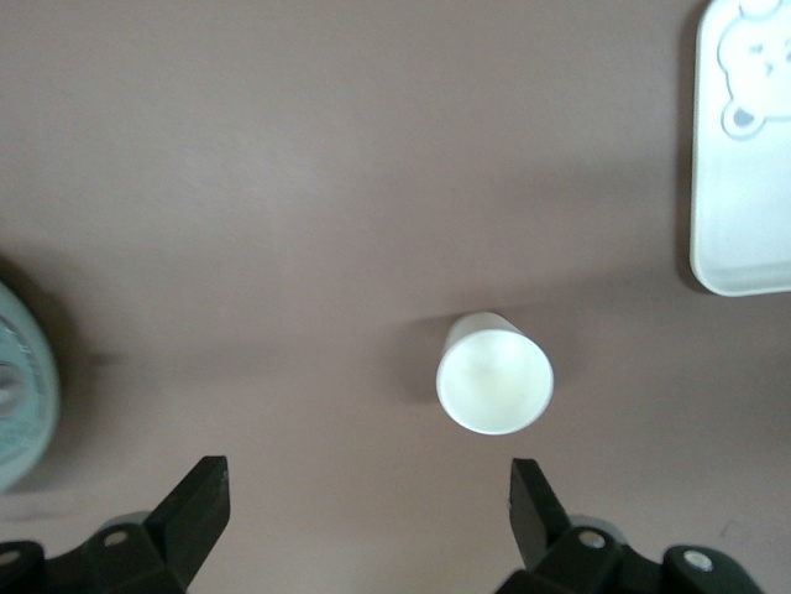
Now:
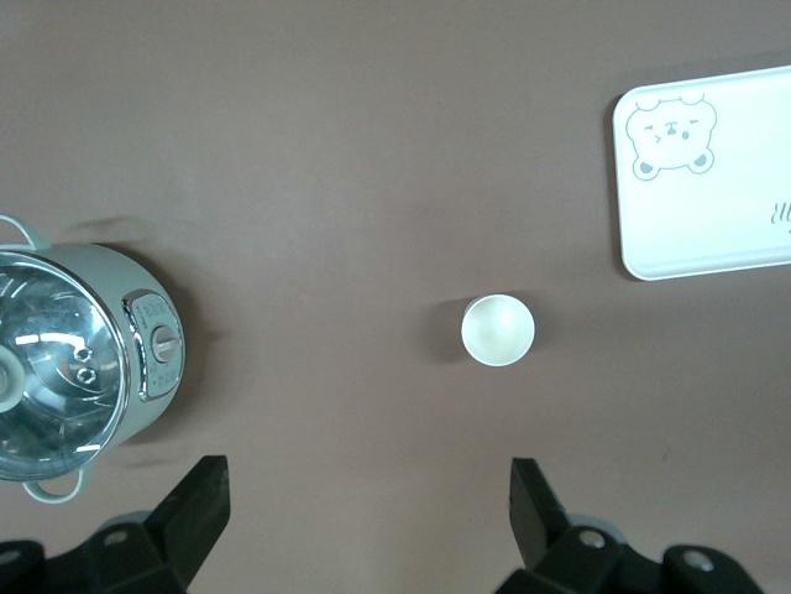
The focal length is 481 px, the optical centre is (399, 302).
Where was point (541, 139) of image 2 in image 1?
[576, 70]
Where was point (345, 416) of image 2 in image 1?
[285, 467]
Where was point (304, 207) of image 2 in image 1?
[211, 178]
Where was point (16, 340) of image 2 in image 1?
out of view
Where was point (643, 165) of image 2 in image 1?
[739, 113]
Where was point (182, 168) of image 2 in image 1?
[25, 117]
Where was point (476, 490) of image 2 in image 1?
[462, 563]
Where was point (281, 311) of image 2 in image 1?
[188, 327]
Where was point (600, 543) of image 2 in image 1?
on the gripper
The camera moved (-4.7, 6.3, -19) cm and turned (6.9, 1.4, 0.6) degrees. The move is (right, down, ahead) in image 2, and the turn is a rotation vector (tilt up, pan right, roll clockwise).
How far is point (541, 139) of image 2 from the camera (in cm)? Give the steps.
In image 1: (576, 70)
Lens distortion: small
With the camera's turn undone = (576, 70) rotated by (-6.9, -1.4, -0.6) degrees = (553, 138)
Shift in x = 553 − 541 = 12 px
Pixels from centre = 553 − 399 = 154 px
Depth = (focal length × move right − pixels from centre × move ahead) / shift = (481 × (-4.7) − 154 × (-19)) / 12 = (-2260.7 − (-2926)) / 12 = 665.3 / 12 = 55.4 cm
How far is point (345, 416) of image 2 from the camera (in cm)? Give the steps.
In image 1: (285, 467)
Lens distortion: small
With the camera's turn undone = (285, 467) rotated by (-6.9, -1.4, -0.6) degrees = (268, 538)
Shift in y = 538 − 416 = 122 px
Pixels from centre = 538 − 302 = 236 px
Depth = (focal length × move down − pixels from centre × move ahead) / shift = (481 × 6.3 − 236 × (-19)) / 122 = (3030.3 − (-4484)) / 122 = 7514.3 / 122 = 61.6 cm
